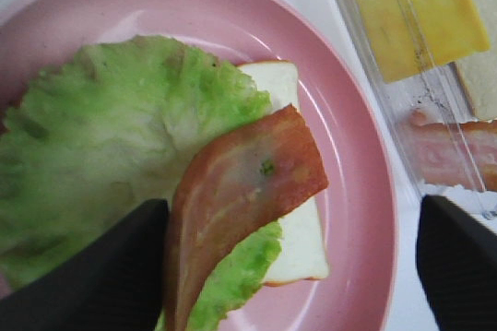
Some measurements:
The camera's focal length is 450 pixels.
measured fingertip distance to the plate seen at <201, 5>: 127 mm
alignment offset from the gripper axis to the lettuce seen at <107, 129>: left 66 mm / up 7 mm
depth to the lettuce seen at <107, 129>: 165 mm
